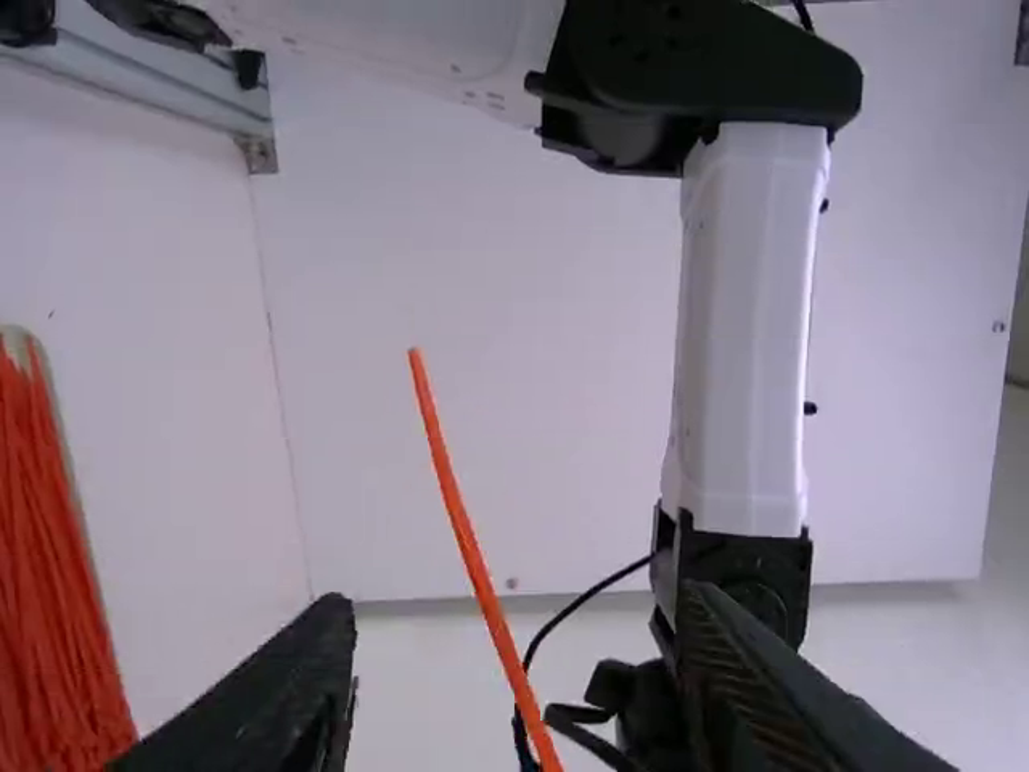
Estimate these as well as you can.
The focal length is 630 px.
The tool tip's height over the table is thirty-five centimetres.
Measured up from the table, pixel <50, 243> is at zero centimetres.
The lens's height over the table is thirty-five centimetres.
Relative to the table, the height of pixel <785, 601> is forty-six centimetres.
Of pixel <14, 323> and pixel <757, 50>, pixel <757, 50> is higher.
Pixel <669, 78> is forty-one centimetres above the table.
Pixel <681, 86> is forty-two centimetres above the table.
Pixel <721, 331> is forty-three centimetres above the table.
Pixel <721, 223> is forty-four centimetres above the table.
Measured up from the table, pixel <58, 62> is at three centimetres.
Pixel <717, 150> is forty-three centimetres above the table.
